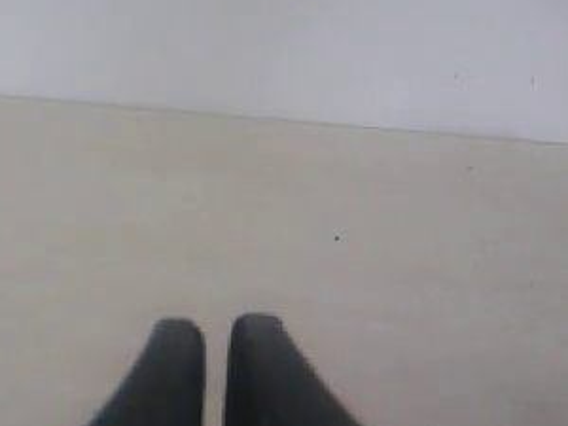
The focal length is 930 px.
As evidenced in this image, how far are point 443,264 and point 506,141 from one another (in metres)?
0.19

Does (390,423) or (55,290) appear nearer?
(390,423)

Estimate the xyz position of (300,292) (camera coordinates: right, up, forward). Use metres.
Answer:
(0.008, -0.041, 0.491)

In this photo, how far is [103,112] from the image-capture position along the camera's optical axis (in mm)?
676

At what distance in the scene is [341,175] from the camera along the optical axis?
2.018 ft

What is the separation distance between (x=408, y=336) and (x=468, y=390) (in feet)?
0.14

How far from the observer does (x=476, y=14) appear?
2.064ft

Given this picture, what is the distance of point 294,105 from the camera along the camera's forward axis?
670 millimetres

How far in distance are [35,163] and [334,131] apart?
0.21 metres

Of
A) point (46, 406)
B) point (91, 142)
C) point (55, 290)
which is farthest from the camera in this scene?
point (91, 142)

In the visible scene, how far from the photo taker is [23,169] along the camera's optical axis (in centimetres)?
59.0

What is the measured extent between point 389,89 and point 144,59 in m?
0.17

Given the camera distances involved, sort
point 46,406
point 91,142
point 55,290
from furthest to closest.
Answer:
point 91,142
point 55,290
point 46,406

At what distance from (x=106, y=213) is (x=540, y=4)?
0.32 metres

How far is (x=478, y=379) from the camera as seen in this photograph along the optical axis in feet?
1.45

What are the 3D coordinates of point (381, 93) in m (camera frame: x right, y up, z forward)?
(0.069, 0.085, 0.663)

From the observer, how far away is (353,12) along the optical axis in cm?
63.1

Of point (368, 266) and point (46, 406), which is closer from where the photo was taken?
point (46, 406)

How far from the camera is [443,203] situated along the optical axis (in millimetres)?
591

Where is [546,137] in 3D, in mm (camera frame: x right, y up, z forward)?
(186, 54, 676)

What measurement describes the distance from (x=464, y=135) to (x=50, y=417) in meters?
0.39

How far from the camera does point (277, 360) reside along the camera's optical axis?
10.1cm
